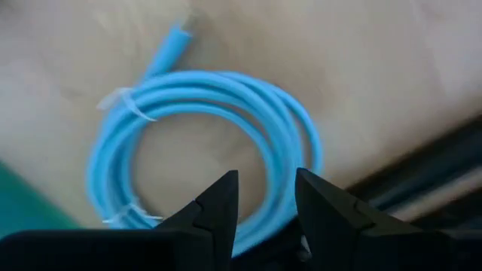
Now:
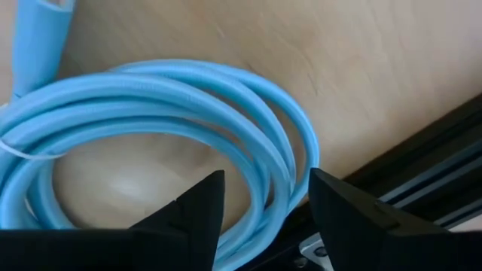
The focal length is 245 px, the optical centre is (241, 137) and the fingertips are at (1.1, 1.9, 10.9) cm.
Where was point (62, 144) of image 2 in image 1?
[157, 112]
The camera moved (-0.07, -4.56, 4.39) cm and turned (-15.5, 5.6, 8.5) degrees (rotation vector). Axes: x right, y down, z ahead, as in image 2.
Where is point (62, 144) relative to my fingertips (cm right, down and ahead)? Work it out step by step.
In image 1: (157, 112)
Lens distortion: small
Without the rotation = (157, 112) rotated by (15.5, -5.6, -8.5) degrees = (115, 55)
Shift in y = 55 − 144 = -89 px
Pixels from centre = 55 − 137 = -82 px
Depth = (focal length × move down − pixels from centre × move ahead) / shift = (245 × (-4.56) − (-82) × 4.39) / (-89) = (-1117.2 − (-359.98)) / (-89) = -757.22 / (-89) = 8.5 cm
Right of the camera ≈ -6.4 cm
Down from the camera ≈ 0.2 cm
Offset = (right, down, depth) − fingertips = (-6.4, 0.2, 8.5) − (1.1, 1.9, 10.9) = (-7.5, -1.7, -2.4) cm
Between the fingers? no
